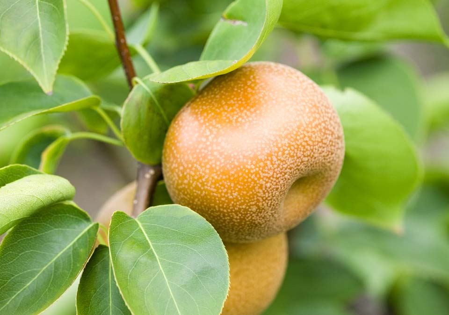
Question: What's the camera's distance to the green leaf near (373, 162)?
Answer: Maybe 35.5 cm.

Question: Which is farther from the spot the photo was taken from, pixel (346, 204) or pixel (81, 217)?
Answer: The more distant is pixel (346, 204).

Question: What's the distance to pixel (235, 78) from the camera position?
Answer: It's 29.8 cm away.

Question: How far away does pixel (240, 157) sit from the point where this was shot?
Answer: The camera is 27.8 cm from pixel (240, 157).

